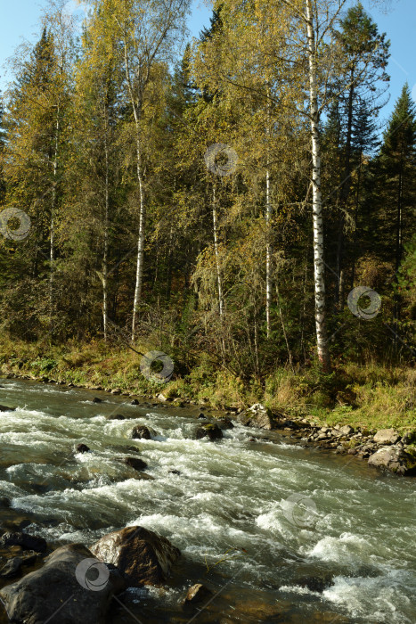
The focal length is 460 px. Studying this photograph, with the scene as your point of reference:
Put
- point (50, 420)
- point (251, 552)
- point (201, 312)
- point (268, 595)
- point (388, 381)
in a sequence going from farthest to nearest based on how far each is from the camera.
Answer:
point (201, 312) → point (388, 381) → point (50, 420) → point (251, 552) → point (268, 595)

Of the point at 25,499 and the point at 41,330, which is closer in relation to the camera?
the point at 25,499

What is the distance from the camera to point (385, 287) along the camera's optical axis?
20578 millimetres

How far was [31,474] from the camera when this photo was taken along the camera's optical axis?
6094mm

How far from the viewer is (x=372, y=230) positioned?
20844mm

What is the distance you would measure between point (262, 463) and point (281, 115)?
28.6ft

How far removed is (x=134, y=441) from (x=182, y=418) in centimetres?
246

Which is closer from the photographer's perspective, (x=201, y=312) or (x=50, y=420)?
(x=50, y=420)

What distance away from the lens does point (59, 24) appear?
19.5m

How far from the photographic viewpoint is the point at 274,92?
12766 mm

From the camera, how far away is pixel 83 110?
18.8m

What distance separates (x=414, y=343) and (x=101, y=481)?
9.48 m

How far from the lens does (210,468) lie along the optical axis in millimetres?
7336

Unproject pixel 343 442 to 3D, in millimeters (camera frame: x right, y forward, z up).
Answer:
(2773, 9344, -2672)

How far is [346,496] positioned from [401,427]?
3.60 metres

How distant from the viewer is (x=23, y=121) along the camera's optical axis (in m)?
19.4

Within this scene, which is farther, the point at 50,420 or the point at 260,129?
the point at 260,129

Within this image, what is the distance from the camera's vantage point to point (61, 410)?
1075 cm

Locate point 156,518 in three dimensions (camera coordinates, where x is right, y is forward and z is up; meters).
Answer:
(-0.59, 5.25, -2.37)

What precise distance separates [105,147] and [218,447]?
1380 cm

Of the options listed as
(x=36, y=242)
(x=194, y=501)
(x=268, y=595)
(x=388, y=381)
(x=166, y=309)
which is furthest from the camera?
(x=36, y=242)

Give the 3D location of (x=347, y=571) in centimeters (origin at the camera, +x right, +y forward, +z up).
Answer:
(137, 446, -254)

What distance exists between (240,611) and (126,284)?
19.7 m
